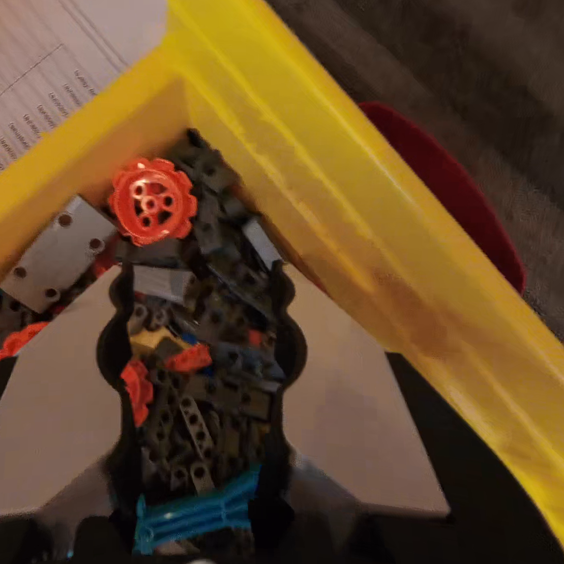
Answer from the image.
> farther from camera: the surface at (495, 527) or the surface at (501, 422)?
surface at (501, 422)
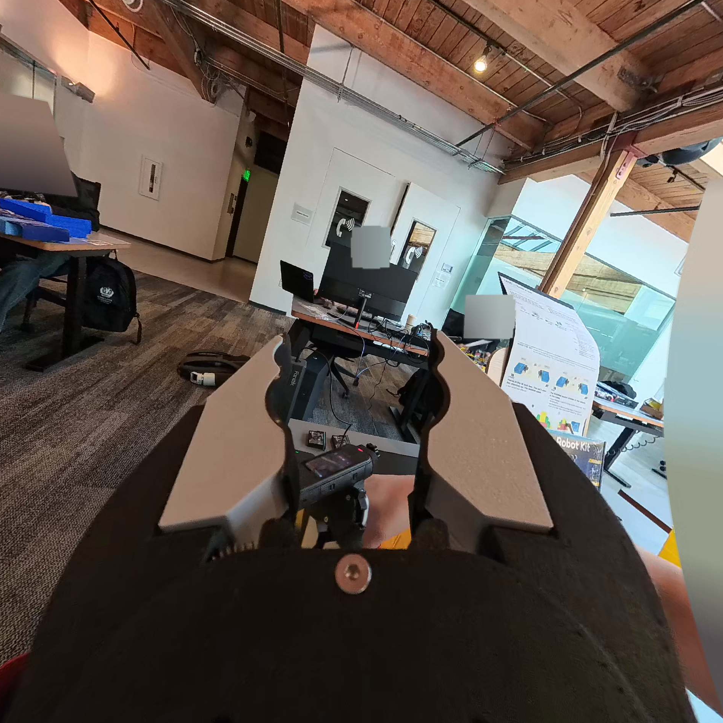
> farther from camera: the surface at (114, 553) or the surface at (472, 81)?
surface at (472, 81)
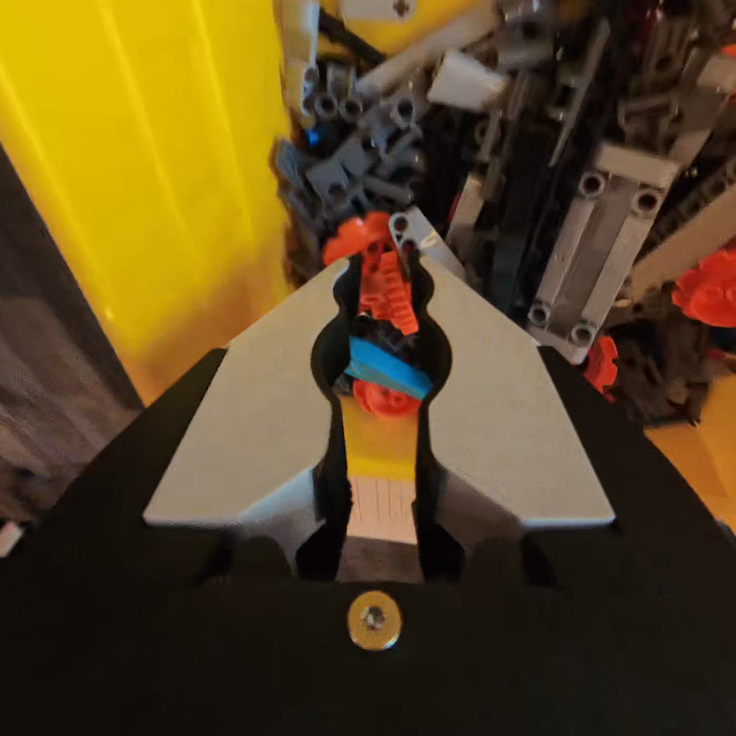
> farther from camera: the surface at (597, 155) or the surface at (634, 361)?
surface at (634, 361)
